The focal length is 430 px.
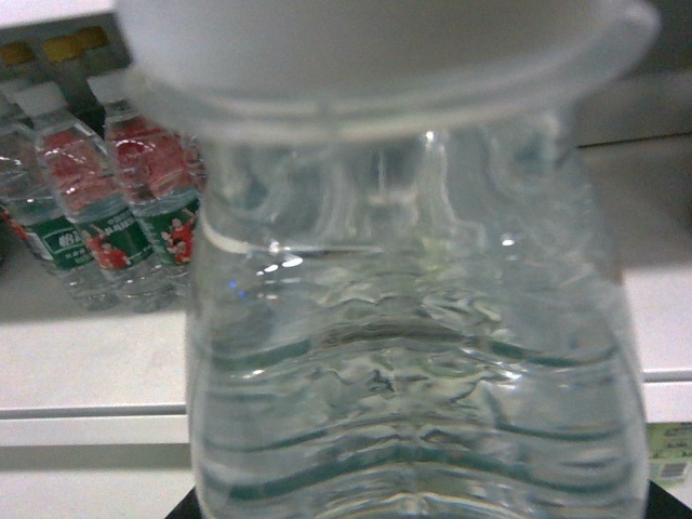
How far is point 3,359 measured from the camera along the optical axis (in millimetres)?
429

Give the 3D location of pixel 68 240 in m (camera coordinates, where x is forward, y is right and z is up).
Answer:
(0.414, -0.276, 0.030)

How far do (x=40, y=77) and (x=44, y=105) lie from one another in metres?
0.054

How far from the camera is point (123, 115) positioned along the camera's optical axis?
1.108 feet

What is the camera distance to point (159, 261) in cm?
42.8

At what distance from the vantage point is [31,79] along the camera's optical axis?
1.221 ft

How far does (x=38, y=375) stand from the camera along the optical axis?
0.403 m

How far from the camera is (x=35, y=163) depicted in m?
0.379

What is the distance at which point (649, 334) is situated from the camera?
31.7cm

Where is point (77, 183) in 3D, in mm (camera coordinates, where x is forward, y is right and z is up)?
(363, -235, 75)

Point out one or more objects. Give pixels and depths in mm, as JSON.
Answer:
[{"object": "shelf lip", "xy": [87, 423], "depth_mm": 362}]

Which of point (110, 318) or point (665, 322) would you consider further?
point (110, 318)

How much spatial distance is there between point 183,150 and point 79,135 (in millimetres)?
88

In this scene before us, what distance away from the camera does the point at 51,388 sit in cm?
38.7

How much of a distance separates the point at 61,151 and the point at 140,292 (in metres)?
0.146

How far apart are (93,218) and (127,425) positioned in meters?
0.181
